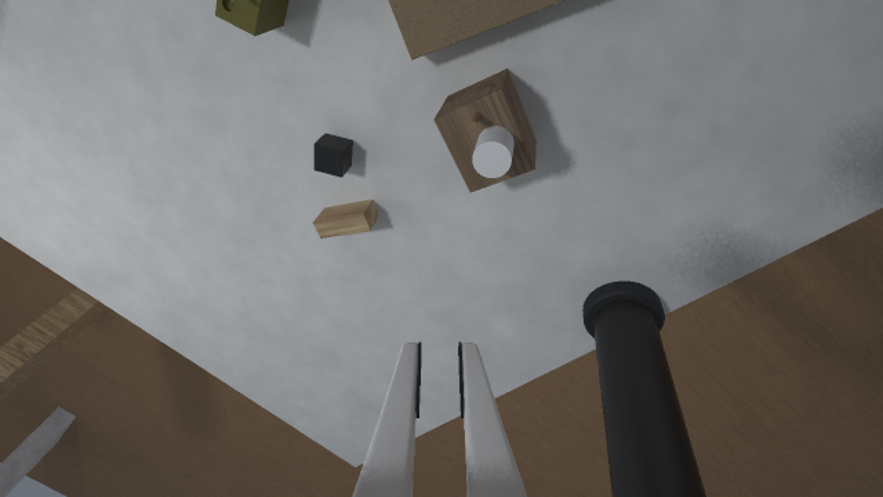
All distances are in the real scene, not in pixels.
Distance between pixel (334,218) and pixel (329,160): 0.069 m
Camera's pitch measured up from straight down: 36 deg
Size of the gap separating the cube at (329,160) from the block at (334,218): 0.044 m
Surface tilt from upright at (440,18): 90 deg
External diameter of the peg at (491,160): 0.031 m
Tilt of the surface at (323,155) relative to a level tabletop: 1 deg
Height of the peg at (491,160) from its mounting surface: 0.035 m
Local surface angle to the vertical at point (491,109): 90 deg
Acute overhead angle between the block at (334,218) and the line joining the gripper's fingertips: 16 deg
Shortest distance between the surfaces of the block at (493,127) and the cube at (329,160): 0.115 m
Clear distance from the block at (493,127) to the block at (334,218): 0.133 m
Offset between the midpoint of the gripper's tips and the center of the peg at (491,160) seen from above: 0.043 m
